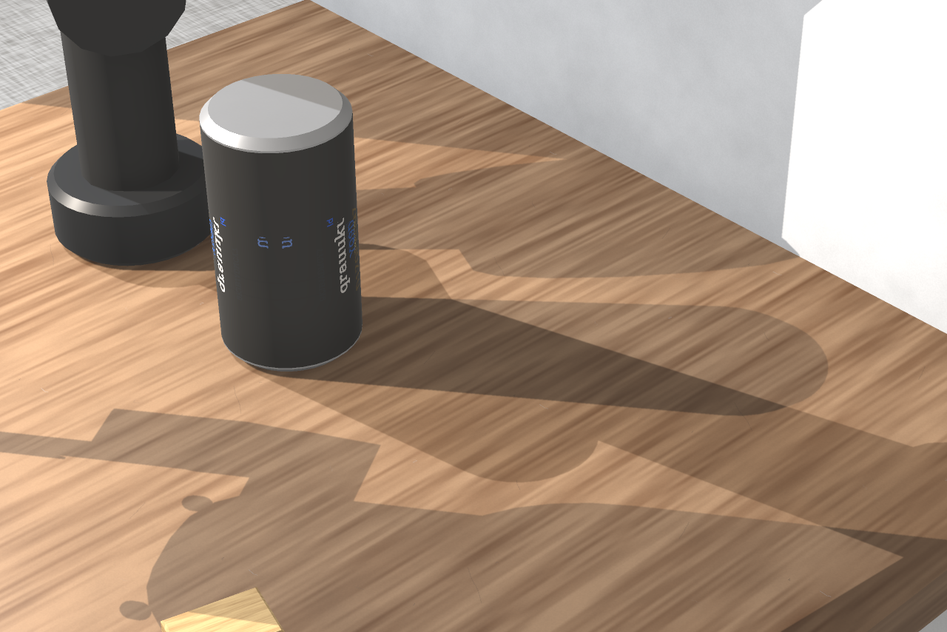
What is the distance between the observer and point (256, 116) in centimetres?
75.8

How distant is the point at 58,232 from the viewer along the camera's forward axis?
0.892m

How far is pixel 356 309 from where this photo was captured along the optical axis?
32.14 inches

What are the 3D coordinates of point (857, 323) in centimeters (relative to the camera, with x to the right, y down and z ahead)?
(18.2, 0.3, 84.4)

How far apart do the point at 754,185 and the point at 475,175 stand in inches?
6.04

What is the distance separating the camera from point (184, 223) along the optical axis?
0.881 metres

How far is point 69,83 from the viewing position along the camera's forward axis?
0.858 m

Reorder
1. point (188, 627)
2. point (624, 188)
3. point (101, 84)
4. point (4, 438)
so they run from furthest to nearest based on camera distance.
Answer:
point (624, 188) → point (101, 84) → point (4, 438) → point (188, 627)

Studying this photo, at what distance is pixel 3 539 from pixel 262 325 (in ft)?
0.489

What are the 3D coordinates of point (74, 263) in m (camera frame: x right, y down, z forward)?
(-0.199, -0.026, 0.888)

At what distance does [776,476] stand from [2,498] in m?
0.325

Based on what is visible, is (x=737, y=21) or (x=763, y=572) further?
(x=737, y=21)

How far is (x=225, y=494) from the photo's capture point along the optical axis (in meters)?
0.744

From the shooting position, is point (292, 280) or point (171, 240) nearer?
point (292, 280)

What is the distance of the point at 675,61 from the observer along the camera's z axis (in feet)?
2.964

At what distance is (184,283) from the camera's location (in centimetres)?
87.3

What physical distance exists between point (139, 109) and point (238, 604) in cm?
30.2
